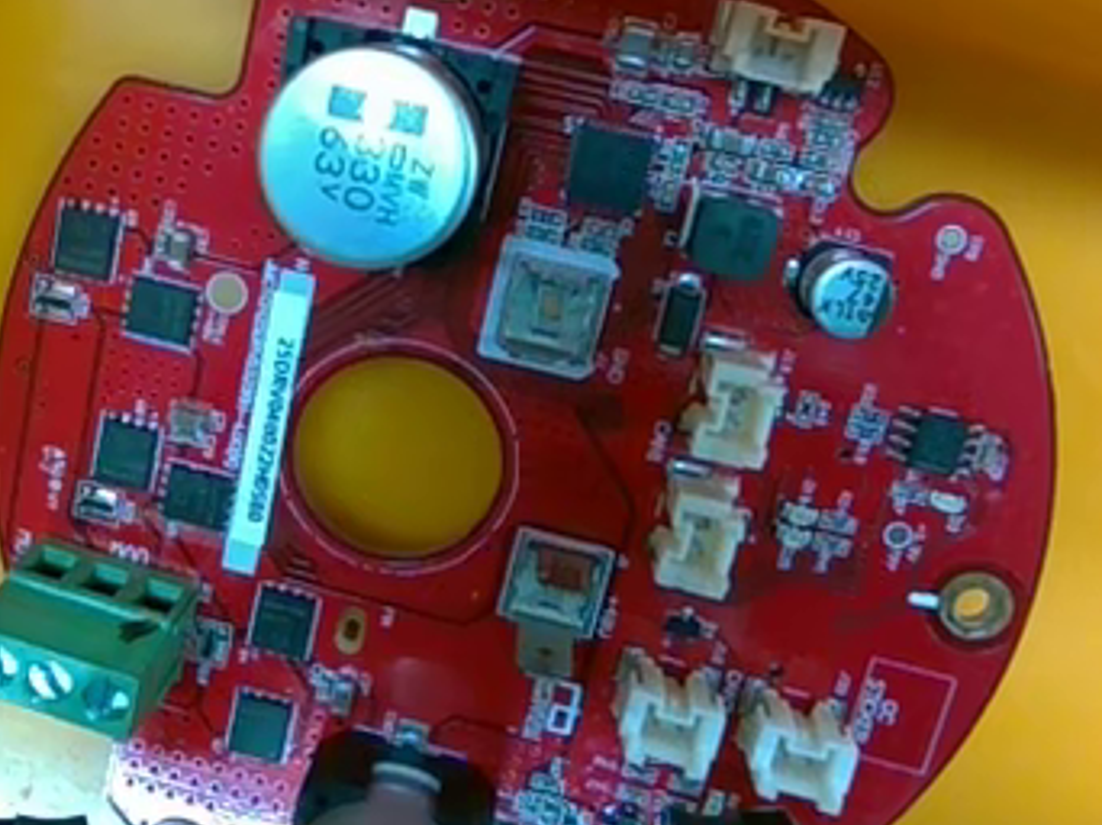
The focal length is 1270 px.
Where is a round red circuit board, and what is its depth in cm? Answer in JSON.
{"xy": [581, 452], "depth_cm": 10.8}
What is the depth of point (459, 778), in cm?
11.3
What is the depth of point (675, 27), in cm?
10.1
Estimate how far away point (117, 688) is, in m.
0.103
